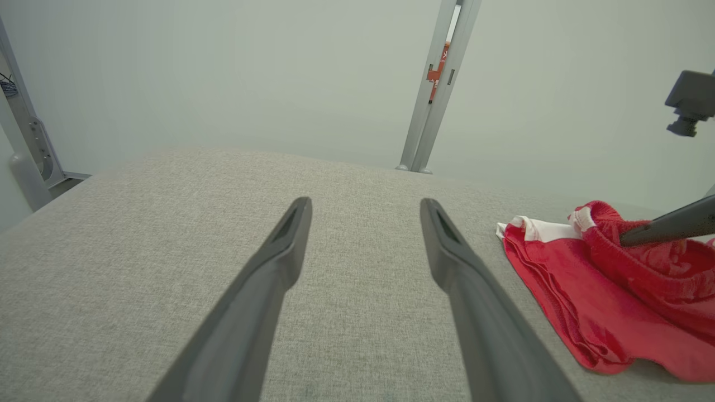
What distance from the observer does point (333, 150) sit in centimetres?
73.4

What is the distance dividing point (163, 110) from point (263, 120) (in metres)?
0.251

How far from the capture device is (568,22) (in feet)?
1.884

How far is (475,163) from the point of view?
75.3 centimetres

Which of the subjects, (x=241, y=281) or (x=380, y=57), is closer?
(x=241, y=281)

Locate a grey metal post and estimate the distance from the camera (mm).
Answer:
[435, 84], 649 mm

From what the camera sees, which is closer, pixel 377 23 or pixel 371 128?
pixel 377 23

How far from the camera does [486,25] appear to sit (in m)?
0.581

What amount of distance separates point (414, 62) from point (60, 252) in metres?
0.653

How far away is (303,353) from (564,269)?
24.7cm

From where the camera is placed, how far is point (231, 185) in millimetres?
323

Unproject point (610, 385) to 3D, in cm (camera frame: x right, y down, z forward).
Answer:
(18.2, 14.0, 18.4)

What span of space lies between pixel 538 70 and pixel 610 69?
181mm

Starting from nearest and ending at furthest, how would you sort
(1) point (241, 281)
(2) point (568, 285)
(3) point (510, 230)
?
(1) point (241, 281) → (2) point (568, 285) → (3) point (510, 230)

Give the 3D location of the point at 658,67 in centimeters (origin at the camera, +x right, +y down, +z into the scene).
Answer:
(73.0, -30.0, 61.8)

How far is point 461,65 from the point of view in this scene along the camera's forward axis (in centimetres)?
62.3

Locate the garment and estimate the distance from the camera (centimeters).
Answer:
(592, 302), 22.6 centimeters

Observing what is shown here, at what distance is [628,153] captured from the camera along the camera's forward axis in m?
0.735

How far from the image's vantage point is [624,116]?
68.1 cm
